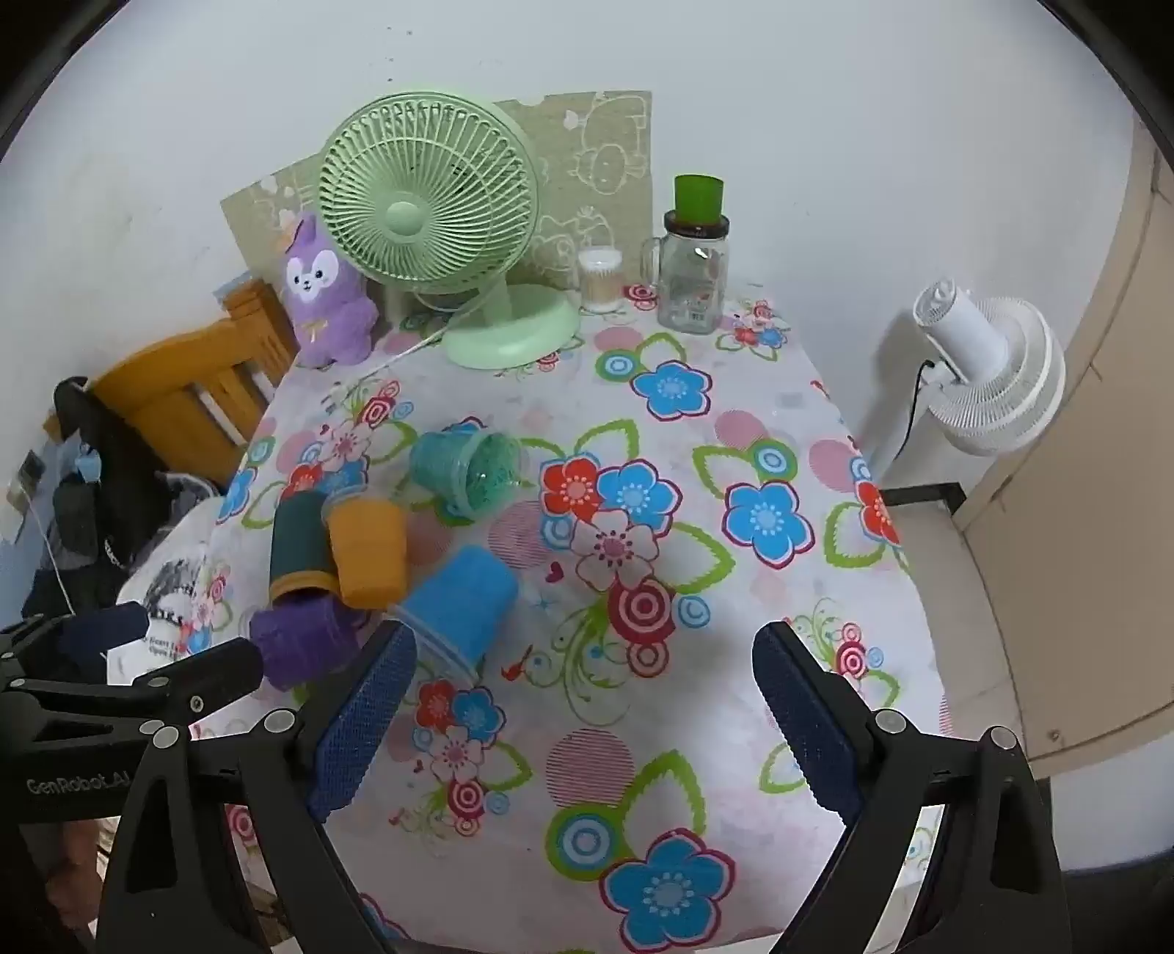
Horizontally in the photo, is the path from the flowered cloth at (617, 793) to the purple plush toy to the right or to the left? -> Left
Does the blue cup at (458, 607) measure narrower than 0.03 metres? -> No
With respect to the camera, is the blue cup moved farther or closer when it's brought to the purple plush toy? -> Farther
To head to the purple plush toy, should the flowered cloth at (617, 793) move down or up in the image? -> Up
